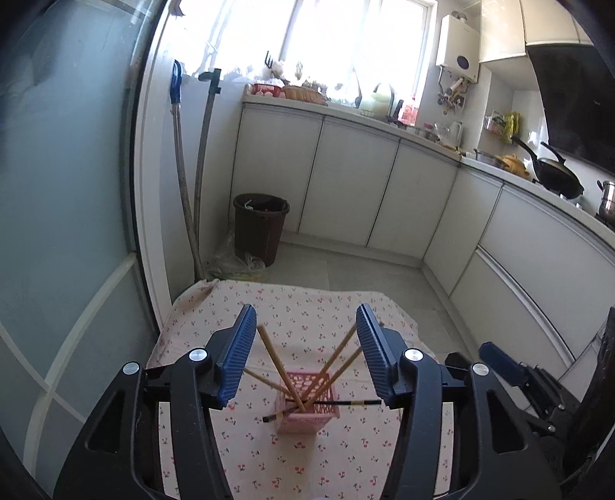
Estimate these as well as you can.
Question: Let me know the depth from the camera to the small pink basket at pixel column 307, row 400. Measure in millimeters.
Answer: 289 millimeters

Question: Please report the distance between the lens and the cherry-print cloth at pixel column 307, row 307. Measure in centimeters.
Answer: 56.1 centimeters

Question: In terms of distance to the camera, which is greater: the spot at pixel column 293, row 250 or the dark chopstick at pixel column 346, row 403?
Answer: the spot at pixel column 293, row 250

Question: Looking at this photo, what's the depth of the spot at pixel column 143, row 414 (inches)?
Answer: 2.1 inches

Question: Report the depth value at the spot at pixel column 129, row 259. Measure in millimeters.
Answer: 292 millimeters

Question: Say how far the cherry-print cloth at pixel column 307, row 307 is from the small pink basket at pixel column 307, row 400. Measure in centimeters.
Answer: 28.3 centimeters

